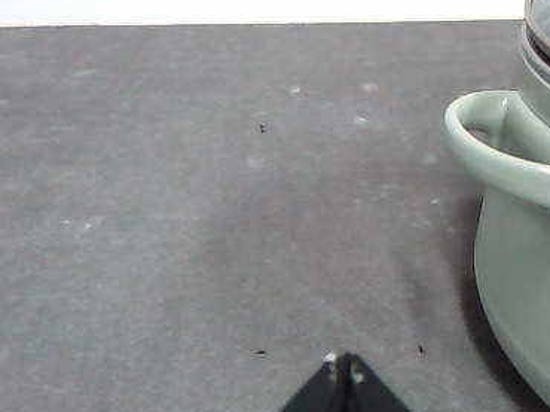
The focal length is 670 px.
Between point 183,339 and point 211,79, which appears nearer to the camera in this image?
point 183,339

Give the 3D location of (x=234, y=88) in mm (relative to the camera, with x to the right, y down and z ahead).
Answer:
(-34, -99, 582)

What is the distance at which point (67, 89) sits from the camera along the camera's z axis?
1.932 ft

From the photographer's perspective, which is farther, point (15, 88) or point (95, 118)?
point (15, 88)

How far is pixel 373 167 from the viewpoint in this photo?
0.453 meters

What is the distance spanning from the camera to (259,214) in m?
0.406

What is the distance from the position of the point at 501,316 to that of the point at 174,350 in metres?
0.146

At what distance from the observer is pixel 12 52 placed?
2.217 feet

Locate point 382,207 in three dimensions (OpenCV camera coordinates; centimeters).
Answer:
(6.6, 0.1, 40.9)

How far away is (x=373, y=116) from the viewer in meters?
0.524

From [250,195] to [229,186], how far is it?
0.063 ft

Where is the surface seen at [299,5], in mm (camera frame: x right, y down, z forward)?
(27, -214, 736)

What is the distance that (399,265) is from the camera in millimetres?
356

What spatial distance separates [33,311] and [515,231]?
0.229 m

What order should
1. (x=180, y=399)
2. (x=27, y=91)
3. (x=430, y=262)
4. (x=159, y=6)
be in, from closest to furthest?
(x=180, y=399) → (x=430, y=262) → (x=27, y=91) → (x=159, y=6)

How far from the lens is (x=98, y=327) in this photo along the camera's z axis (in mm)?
325

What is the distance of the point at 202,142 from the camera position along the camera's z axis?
0.494 m

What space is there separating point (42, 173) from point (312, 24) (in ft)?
1.229

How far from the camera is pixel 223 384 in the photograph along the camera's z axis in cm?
28.9

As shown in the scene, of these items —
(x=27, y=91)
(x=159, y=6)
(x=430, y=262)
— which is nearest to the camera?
(x=430, y=262)

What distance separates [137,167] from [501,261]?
0.279 metres

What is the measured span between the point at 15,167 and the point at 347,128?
22.9 centimetres

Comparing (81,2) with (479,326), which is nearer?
(479,326)
